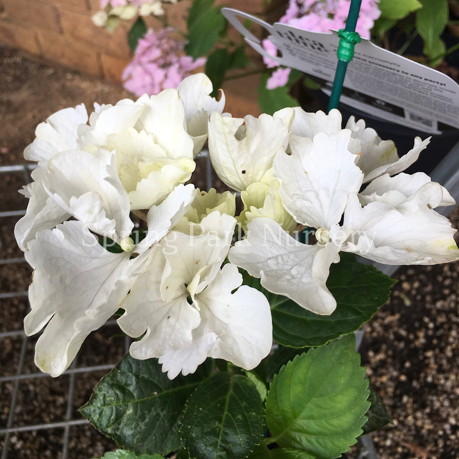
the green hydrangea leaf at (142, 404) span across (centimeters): 6.2
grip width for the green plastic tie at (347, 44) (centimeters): 1.1
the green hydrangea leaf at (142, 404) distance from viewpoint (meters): 0.436
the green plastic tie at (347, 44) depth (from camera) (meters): 0.387
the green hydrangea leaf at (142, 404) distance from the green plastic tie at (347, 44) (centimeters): 24.0
